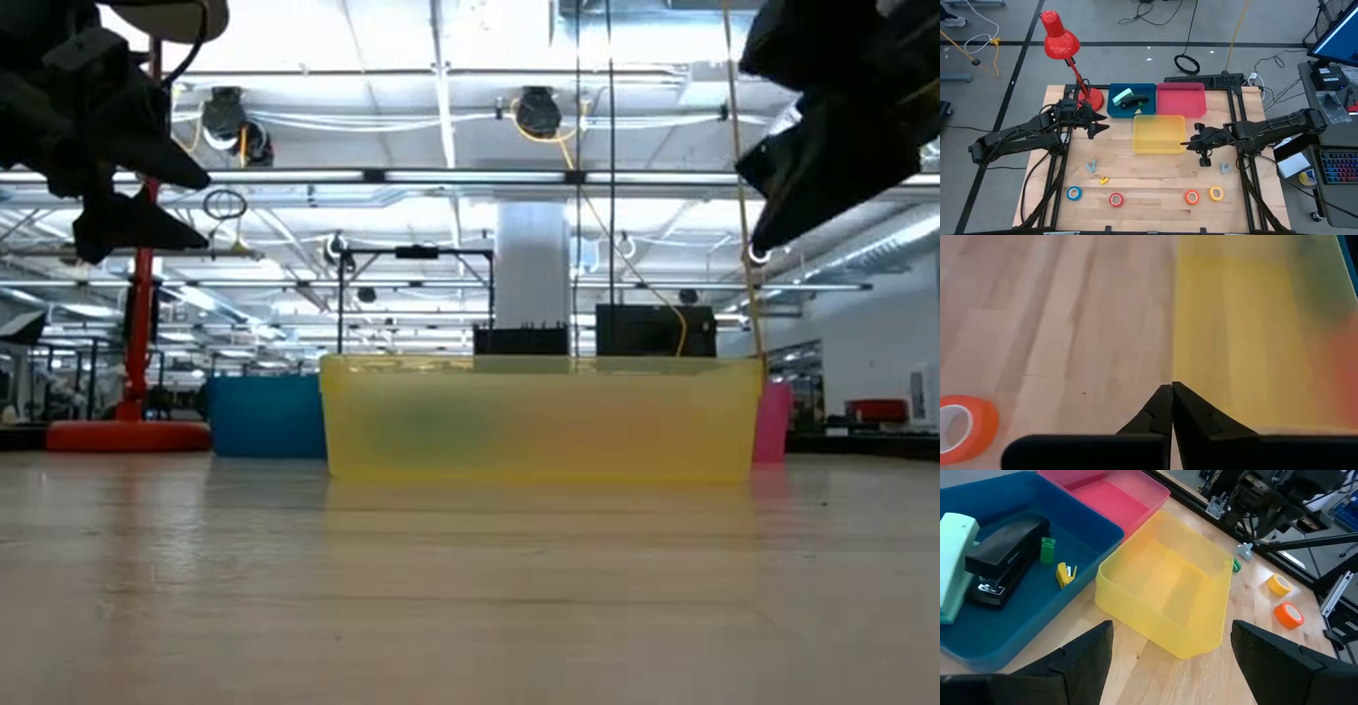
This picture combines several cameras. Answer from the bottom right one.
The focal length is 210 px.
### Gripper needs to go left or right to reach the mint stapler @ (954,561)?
Left

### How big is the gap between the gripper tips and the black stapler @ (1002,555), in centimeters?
Approximately 20.5 centimeters

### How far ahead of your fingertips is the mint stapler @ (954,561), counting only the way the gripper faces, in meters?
Approximately 0.109 meters

